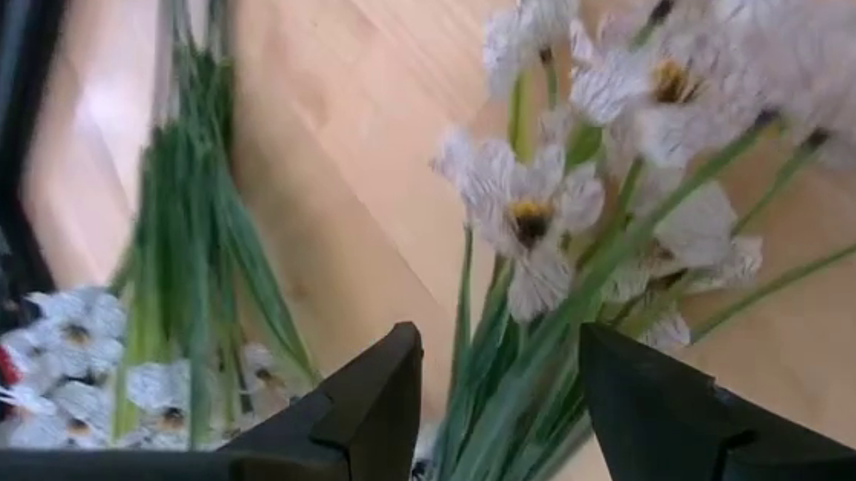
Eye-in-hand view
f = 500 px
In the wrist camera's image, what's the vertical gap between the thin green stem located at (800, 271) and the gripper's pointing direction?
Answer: Up 1.8 cm
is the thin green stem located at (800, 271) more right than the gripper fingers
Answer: Yes
